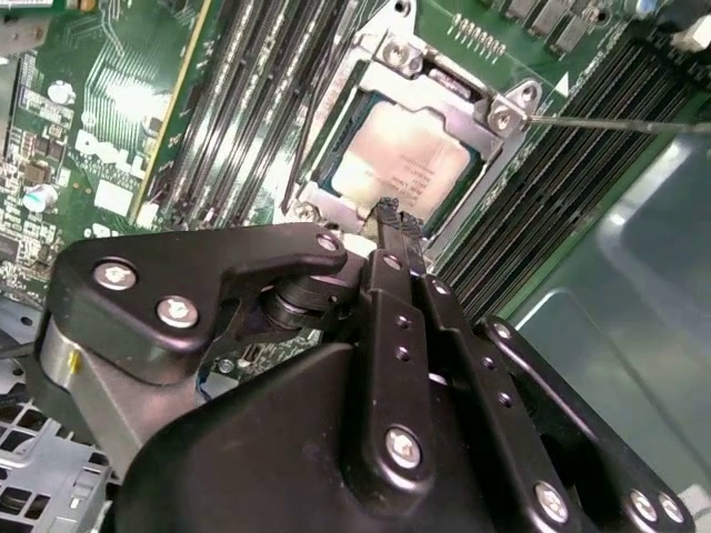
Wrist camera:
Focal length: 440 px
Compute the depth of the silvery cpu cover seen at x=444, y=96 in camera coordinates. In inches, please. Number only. 6.1
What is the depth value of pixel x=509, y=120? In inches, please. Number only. 6.3
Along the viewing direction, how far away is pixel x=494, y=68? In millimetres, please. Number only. 157
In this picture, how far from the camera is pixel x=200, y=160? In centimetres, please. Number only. 16.8
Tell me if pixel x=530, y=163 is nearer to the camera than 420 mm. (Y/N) Y
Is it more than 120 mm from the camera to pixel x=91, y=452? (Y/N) Y
